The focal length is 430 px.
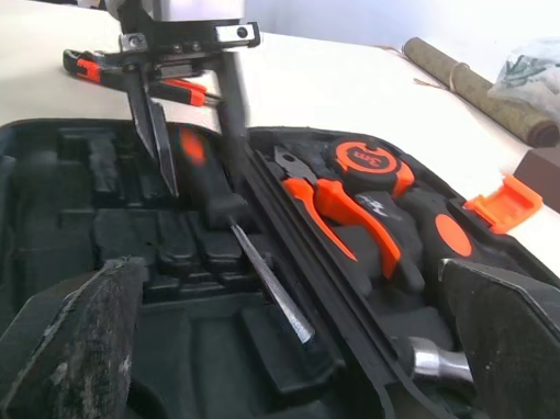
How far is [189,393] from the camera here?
154 mm

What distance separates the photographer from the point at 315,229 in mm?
240

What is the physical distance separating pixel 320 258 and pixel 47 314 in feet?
0.557

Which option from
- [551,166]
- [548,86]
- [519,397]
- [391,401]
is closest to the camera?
[519,397]

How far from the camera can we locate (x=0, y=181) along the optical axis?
0.211 m

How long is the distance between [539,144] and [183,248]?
1.749 feet

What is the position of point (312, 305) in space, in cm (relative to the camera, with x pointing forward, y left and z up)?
(20.1, -1.5, -4.5)

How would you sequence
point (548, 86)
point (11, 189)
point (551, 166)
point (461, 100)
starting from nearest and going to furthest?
1. point (11, 189)
2. point (551, 166)
3. point (548, 86)
4. point (461, 100)

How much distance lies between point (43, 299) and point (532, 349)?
0.078 meters

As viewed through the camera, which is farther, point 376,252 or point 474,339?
point 376,252

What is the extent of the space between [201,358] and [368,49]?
2.587 ft

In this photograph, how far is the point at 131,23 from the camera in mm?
225

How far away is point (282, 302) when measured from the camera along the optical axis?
197 mm

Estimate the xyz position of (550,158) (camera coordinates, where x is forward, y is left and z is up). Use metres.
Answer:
(0.440, -0.269, 0.051)

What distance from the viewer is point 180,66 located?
0.250 m

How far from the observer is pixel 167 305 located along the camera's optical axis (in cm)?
19.1

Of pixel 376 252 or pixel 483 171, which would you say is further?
pixel 483 171

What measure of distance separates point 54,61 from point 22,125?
228mm

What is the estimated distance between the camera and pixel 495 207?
0.988 feet

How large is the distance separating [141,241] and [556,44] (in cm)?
62.1

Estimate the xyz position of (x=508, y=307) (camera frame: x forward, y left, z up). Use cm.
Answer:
(7.5, -4.0, -1.7)

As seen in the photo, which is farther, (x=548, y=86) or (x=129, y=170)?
(x=548, y=86)

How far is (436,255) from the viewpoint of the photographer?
251mm
